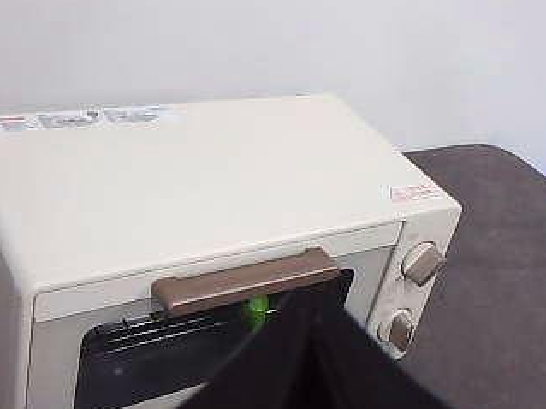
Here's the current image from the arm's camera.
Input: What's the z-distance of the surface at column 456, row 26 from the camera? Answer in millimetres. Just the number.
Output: 1080
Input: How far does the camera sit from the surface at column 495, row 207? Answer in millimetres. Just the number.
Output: 1076
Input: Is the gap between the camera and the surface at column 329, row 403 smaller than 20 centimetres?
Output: yes
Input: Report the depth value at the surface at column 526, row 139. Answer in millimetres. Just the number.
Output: 1322
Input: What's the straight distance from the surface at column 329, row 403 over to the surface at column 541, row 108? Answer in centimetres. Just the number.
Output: 128.9
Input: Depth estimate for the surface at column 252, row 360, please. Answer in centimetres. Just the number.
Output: 10.4
